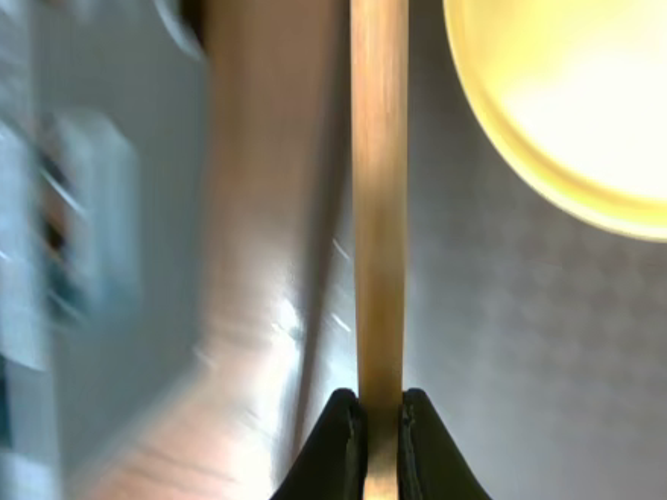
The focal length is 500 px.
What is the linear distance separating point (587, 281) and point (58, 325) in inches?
7.95

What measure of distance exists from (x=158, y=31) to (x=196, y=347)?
5.52 inches

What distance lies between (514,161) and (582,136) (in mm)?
34

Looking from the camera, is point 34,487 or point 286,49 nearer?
point 34,487

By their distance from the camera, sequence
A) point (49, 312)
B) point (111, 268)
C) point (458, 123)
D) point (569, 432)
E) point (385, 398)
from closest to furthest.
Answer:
point (385, 398) → point (49, 312) → point (111, 268) → point (458, 123) → point (569, 432)

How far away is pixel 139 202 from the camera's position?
0.618 feet

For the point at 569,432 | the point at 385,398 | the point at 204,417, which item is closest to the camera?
the point at 385,398

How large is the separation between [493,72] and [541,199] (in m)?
0.057

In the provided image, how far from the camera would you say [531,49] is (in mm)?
189

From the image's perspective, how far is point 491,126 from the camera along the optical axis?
0.188 meters

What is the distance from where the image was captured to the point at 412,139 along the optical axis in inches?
8.12

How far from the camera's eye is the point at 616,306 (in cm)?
20.7

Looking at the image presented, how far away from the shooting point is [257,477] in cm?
25.8

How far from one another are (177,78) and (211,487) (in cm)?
20.3

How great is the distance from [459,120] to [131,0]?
5.06 inches

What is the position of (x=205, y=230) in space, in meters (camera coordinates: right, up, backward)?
(-0.058, 0.009, -0.233)

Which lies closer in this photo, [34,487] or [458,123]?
[34,487]

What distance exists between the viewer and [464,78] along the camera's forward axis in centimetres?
18.9

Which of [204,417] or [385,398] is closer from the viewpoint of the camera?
[385,398]

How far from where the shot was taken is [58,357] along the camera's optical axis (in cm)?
16.1

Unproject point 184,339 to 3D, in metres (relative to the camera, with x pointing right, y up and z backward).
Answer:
(-0.067, -0.041, -0.232)

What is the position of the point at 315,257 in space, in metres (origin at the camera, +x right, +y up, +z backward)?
(-0.008, -0.003, -0.225)

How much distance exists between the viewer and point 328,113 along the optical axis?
0.209 m
